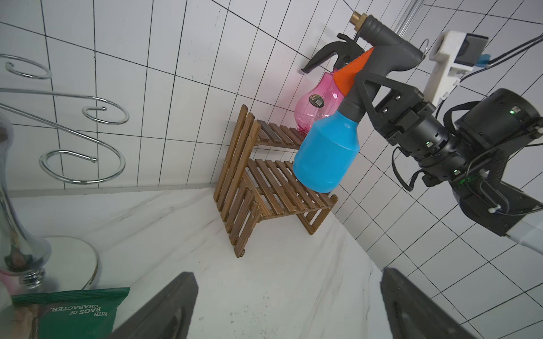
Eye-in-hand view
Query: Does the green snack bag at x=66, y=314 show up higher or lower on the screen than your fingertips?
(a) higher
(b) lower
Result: b
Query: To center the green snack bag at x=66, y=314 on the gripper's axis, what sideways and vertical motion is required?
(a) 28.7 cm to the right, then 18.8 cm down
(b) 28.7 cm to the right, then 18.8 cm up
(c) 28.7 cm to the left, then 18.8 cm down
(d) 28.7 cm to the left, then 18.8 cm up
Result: c
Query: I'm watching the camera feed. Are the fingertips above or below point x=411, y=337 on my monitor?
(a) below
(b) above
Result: b
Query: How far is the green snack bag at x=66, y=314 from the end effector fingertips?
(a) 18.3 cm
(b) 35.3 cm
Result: b
